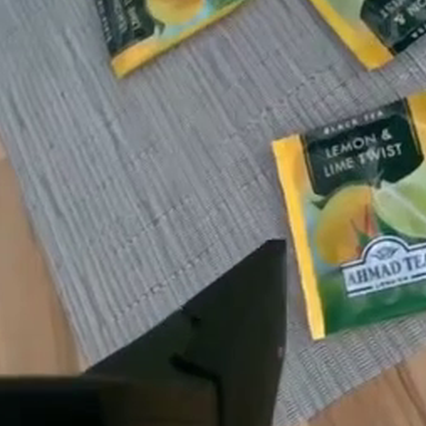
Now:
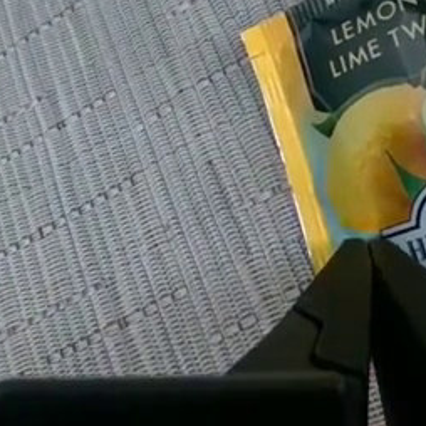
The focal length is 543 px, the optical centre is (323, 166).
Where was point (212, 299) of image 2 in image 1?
hidden
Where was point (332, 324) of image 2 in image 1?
on the gripper
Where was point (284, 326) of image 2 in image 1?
on the gripper
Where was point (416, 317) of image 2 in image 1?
on the gripper
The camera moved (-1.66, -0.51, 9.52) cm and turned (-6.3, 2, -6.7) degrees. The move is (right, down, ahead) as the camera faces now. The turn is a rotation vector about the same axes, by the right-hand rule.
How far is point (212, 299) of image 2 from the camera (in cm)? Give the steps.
In image 1: hidden, so can't triangulate
Depth by eye ≈ 11.2 cm
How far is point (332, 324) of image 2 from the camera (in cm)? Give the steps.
In image 1: it moves with the camera, so can't triangulate
Depth by eye ≈ 6.8 cm
